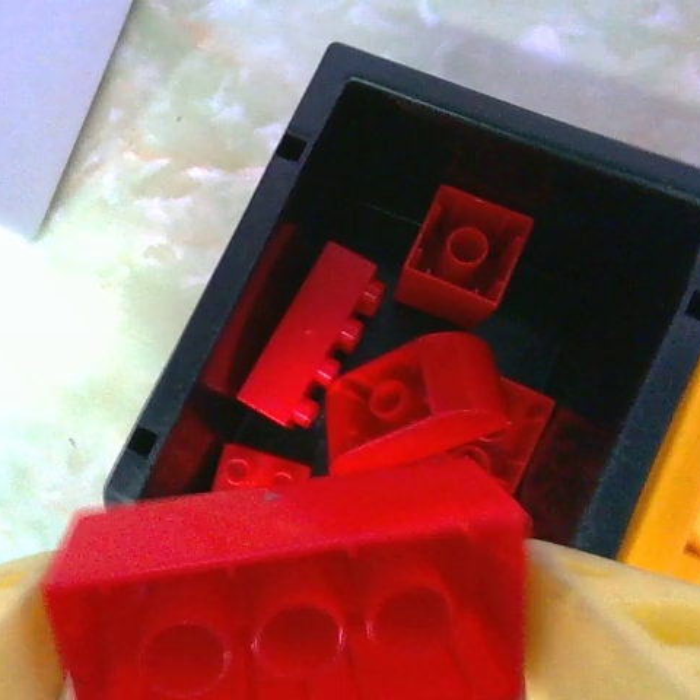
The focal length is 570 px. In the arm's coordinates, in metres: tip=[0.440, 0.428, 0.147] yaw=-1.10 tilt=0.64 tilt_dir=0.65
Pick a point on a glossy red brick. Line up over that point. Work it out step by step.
Glossy red brick: at (369, 586)
Where the gripper would land: (291, 573)
Error right in the picture: about 0.013 m
Error up in the picture: about 0.003 m
Picture right, in the arm's axes = (cos(yaw), sin(yaw)) = (cos(-1.10), sin(-1.10)) = (0.454, -0.891)
Picture up, in the arm's axes = (-sin(yaw), cos(yaw)) = (0.891, 0.454)
Move = error right * picture right + error up * picture up = 0.013 * (0.454, -0.891) + 0.003 * (0.891, 0.454) = (0.009, -0.010) m
Target = tip + move = (0.440, 0.428) + (0.009, -0.010) = (0.449, 0.418) m
Length of the move = sqrt(0.009^2 + (-0.010)^2) = 0.013 m
Already lined up (within 0.02 m)? 0.013 < 0.02, so yes
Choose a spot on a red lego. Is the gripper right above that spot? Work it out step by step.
Red lego: at (470, 244)
Where the gripper would land: (291, 573)
Error right in the picture: about 0.050 m
Error up in the picture: about 0.088 m
Picture right, in the arm's axes = (cos(yaw), sin(yaw)) = (cos(-1.10), sin(-1.10)) = (0.454, -0.891)
Picture up, in the arm's axes = (-sin(yaw), cos(yaw)) = (0.891, 0.454)
Move = error right * picture right + error up * picture up = 0.050 * (0.454, -0.891) + 0.088 * (0.891, 0.454) = (0.101, -0.005) m
Target = tip + move = (0.440, 0.428) + (0.101, -0.005) = (0.541, 0.423) m
Length of the move = sqrt(0.101^2 + (-0.005)^2) = 0.101 m
Lined up (within 0.02 m)? 0.101 >= 0.02, so no
